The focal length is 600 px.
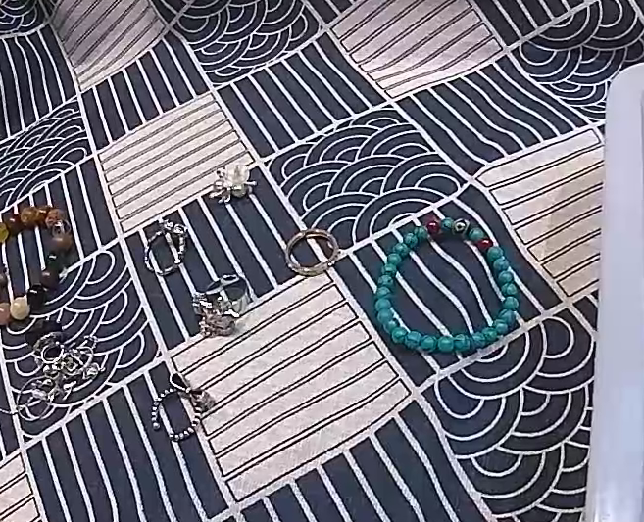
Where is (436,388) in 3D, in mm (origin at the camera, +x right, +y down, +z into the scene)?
(41, 46, 213)

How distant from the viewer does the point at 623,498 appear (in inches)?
4.69

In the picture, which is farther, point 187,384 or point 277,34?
point 277,34

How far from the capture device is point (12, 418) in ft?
0.775

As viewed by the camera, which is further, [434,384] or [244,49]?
[244,49]

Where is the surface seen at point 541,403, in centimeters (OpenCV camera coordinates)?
(8.0, 5.1, 20.5)

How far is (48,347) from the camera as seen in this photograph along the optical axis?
9.86 inches

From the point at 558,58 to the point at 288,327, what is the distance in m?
0.213

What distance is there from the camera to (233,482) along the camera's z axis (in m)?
0.204

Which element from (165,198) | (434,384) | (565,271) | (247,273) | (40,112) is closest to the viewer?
(434,384)

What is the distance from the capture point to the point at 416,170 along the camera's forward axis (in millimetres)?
281

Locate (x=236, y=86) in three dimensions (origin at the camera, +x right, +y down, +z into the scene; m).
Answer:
(-0.052, -0.102, 0.340)

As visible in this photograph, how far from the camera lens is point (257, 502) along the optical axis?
19.9 cm

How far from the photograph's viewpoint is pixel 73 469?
0.714 feet

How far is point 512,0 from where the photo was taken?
0.305 m

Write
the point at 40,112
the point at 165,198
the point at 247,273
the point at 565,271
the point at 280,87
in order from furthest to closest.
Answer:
the point at 40,112
the point at 280,87
the point at 165,198
the point at 247,273
the point at 565,271

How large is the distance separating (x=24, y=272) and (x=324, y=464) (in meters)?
0.188

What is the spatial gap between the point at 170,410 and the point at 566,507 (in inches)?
6.01

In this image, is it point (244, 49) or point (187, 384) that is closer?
point (187, 384)

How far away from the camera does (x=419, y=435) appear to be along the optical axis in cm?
20.4

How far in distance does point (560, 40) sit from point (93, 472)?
31.1 centimetres

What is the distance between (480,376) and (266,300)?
9.3 cm

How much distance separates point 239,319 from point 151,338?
0.040 metres
